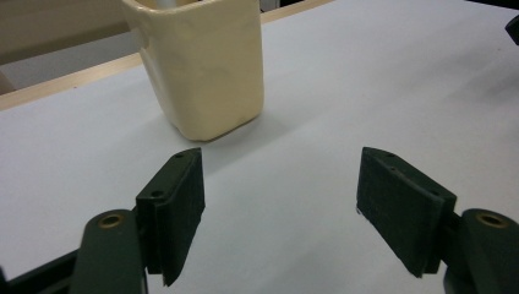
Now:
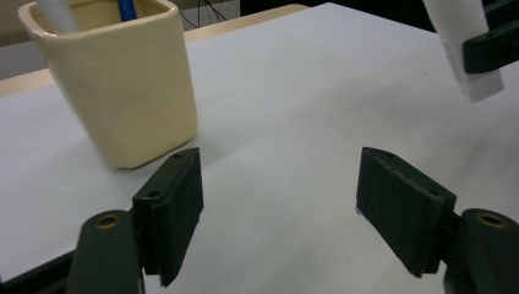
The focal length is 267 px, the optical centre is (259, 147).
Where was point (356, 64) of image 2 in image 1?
[417, 44]
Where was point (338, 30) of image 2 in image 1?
[393, 11]
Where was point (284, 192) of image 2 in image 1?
[353, 165]
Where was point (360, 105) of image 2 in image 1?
[425, 84]
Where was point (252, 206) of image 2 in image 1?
[323, 177]
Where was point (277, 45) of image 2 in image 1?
[330, 30]
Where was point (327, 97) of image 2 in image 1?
[388, 77]
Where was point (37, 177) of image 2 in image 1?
[123, 148]
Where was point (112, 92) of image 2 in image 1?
[198, 64]
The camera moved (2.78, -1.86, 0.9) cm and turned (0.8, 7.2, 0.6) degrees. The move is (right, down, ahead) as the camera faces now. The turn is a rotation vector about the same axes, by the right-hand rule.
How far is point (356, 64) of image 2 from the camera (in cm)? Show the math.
In image 1: (417, 44)
Lens distortion: small
With the camera's turn undone = (417, 44) rotated by (-0.8, -7.2, -0.6) degrees = (373, 53)
Shift in x = 373 - 356 = 17 px
Pixels from centre = 373 - 259 = 114 px
Depth = (focal length * move right - pixels from centre * move ahead) / shift = (267 * 2.78 - 114 * 0.9) / 17 = (742.26 - 102.6) / 17 = 639.66 / 17 = 37.6 cm
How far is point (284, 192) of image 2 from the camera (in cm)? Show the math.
In image 1: (353, 165)
Lens distortion: small
With the camera's turn undone = (353, 165) rotated by (-0.8, -7.2, -0.6) degrees = (317, 167)
Shift in x = 317 - 284 = 33 px
Pixels from centre = 317 - 259 = 58 px
Depth = (focal length * move right - pixels from centre * move ahead) / shift = (267 * 2.78 - 58 * 0.9) / 33 = (742.26 - 52.2) / 33 = 690.06 / 33 = 20.9 cm
